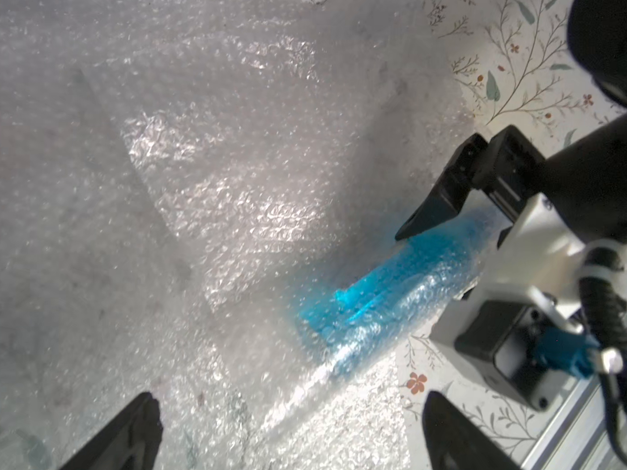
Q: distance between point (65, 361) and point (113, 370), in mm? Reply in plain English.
They're about 33 millimeters apart.
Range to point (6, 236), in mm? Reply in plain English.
Somewhere near 202 millimeters.
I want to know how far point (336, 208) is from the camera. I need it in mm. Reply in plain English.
The depth is 272 millimeters.
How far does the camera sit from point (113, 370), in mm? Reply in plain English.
Roughly 208 millimeters.
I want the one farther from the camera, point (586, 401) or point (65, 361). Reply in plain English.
It would be point (586, 401).
